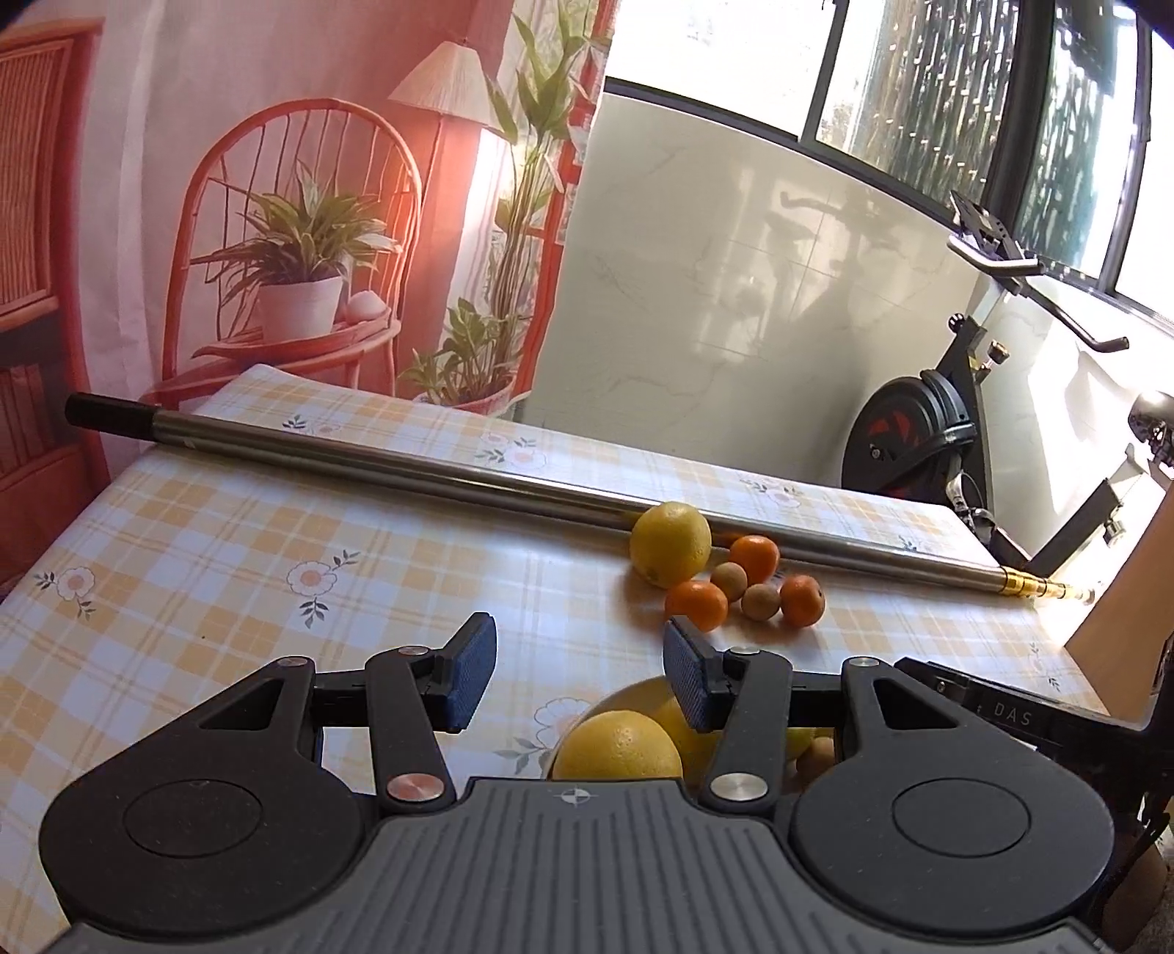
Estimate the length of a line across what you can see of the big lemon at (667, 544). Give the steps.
Actual size ≈ 5.8 cm
Opposite edges: (632, 562), (707, 524)
Size in the image = sqrt((707 - 632)^2 + (562 - 524)^2) = 84 px
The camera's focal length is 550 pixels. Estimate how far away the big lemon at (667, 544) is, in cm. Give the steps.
Depth = focal length * actual size / size in the image = 550 * 5.8 / 84 = 38.0 cm
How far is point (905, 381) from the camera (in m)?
1.251
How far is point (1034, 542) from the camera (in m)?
0.987
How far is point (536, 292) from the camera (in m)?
1.144
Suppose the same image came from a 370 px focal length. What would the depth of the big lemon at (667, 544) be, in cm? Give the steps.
Depth = focal length * actual size / size in the image = 370 * 5.8 / 84 = 25.5 cm
